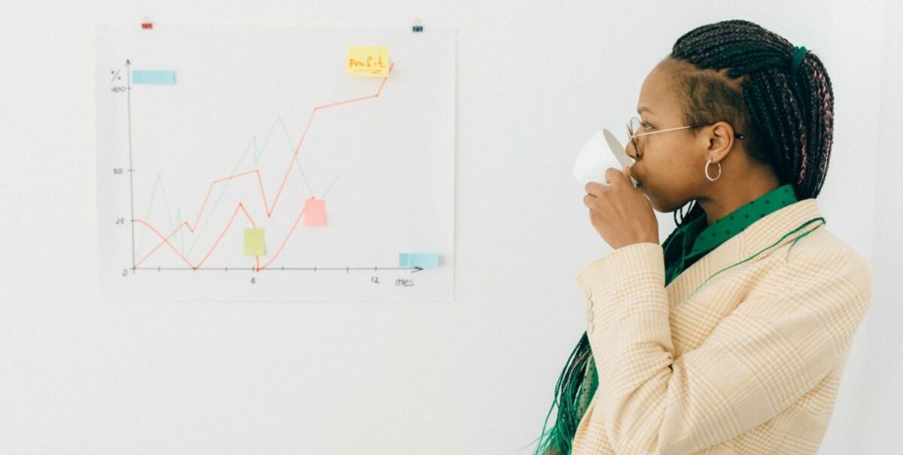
Judge whether the line graph at 283,171 lies more than 3.9 m away from the camera.

Nope.

Judge whether the spot at 269,380 lies more than 4 m away from the camera.

Nope.

Judge whether the spot at 283,356 lies more than 1 m away from the camera.

Yep.

